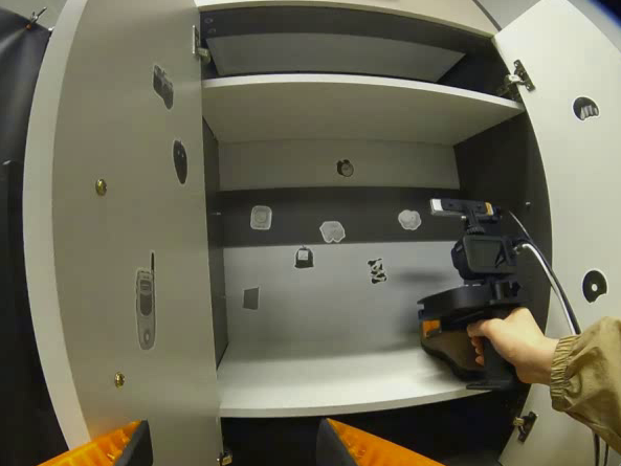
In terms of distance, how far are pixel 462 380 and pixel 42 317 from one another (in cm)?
46.0

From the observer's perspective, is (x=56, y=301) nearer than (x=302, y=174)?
Yes

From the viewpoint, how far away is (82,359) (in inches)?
3.91

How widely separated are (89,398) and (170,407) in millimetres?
103

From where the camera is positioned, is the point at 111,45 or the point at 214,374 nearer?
the point at 111,45

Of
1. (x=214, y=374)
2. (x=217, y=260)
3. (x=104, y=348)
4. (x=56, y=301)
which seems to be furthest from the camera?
(x=217, y=260)

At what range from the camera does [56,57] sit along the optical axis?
9.3 centimetres

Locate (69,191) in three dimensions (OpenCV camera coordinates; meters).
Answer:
(-0.091, -0.022, 0.105)

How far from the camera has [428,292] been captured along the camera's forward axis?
62.9cm

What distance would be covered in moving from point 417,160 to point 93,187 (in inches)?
24.73

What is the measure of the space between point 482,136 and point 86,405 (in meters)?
0.699

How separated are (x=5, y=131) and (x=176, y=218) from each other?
2.082ft

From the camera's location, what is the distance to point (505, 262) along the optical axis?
0.356 m

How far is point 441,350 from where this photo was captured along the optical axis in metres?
0.449

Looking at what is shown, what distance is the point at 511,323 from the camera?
1.061 ft

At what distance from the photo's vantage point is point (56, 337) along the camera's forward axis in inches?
3.55

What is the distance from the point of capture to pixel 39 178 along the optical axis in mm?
92

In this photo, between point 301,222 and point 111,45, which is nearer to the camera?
point 111,45

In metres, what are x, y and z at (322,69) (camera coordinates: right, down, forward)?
(0.045, -0.393, 0.636)

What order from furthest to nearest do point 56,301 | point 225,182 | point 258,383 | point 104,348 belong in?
point 225,182 > point 258,383 > point 104,348 > point 56,301

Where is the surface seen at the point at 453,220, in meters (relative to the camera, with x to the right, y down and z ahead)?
(0.297, -0.038, 0.647)

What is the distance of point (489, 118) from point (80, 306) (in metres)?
0.621

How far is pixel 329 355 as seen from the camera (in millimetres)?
509
